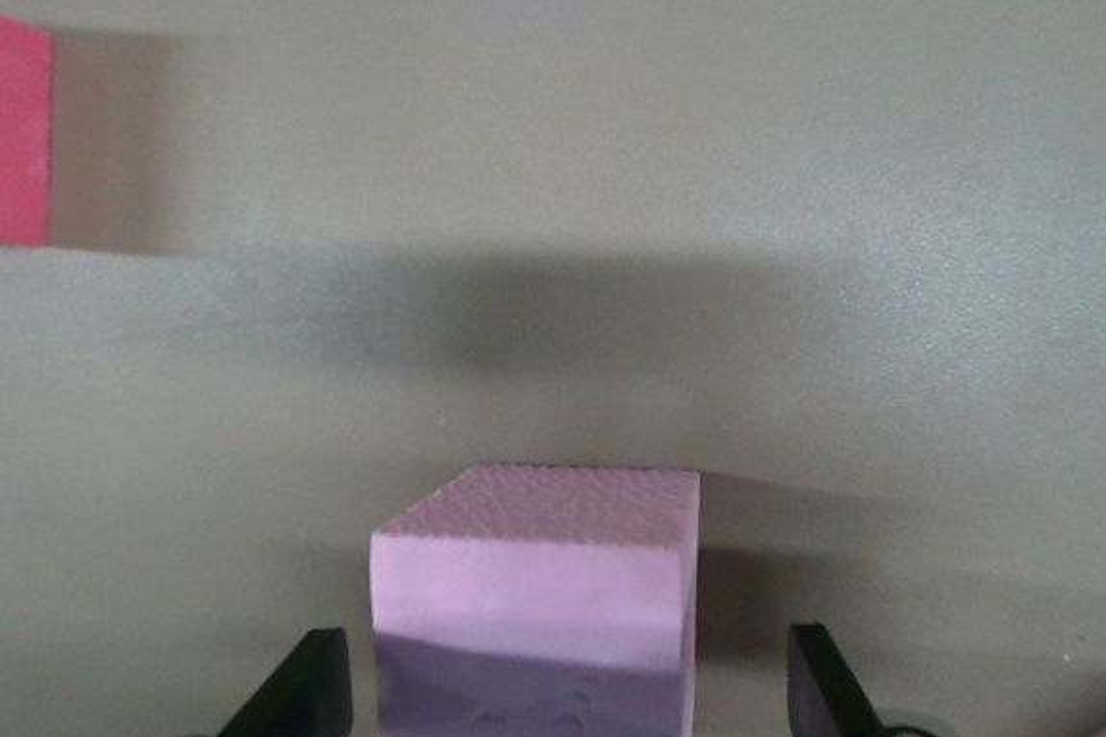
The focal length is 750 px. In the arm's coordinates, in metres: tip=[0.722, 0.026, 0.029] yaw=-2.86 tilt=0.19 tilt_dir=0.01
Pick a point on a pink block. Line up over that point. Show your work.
Pink block: pixel (535, 587)
Where the gripper would land: (571, 635)
Error right in the image ≈ 0.001 m
Error up in the image ≈ 0.022 m
Image right, in the arm's axes = (cos(yaw), sin(yaw)) = (cos(-2.86), sin(-2.86)) = (-0.961, -0.278)
Image up, in the arm's axes = (-sin(yaw), cos(yaw)) = (0.278, -0.961)
Move = error right · image right + error up · image up = 0.001 · (-0.961, -0.278) + 0.022 · (0.278, -0.961) = (0.005, -0.021) m
New position = tip + move = (0.722, 0.026) + (0.005, -0.021) = (0.727, 0.005) m
Distance to move = √(0.005² + (-0.021)²) = 0.022 m
Lined up to begin with (within 0.02 m)? 0.022 ≥ 0.02, so no
